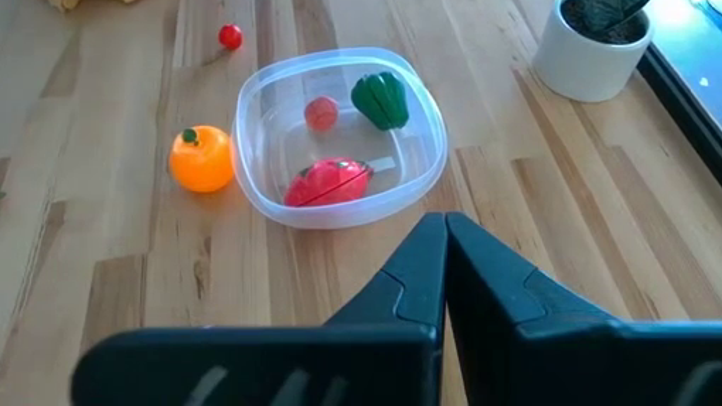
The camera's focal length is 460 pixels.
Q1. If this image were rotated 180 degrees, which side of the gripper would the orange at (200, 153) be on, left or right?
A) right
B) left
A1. A) right

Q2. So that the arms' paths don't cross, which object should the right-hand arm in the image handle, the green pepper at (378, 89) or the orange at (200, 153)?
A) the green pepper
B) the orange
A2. A) the green pepper

